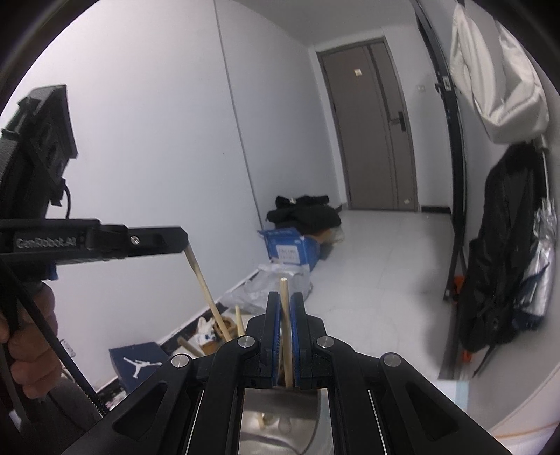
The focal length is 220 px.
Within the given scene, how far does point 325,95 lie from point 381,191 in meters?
1.25

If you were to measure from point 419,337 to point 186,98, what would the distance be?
156.9 centimetres

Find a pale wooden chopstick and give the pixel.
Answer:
(285, 305)

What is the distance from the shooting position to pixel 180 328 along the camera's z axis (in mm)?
921

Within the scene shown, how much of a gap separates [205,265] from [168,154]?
582mm

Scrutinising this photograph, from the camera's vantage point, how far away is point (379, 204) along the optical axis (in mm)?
2235

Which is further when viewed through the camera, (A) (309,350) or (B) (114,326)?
(B) (114,326)

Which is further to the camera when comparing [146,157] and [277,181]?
[277,181]

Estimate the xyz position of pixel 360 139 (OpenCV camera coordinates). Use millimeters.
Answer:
(804, -1105, 2023)

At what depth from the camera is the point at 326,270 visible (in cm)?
135.4

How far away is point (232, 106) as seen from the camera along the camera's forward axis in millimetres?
1090

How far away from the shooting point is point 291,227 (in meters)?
1.21

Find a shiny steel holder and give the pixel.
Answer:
(280, 420)

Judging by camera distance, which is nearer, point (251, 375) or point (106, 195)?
point (251, 375)

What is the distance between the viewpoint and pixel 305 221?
4.004 feet

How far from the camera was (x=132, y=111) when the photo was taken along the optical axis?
639 mm

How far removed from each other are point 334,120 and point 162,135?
6.156 feet

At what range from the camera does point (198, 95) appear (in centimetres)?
89.4

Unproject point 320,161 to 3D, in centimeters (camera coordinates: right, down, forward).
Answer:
(34.9, -79.4, 200.1)
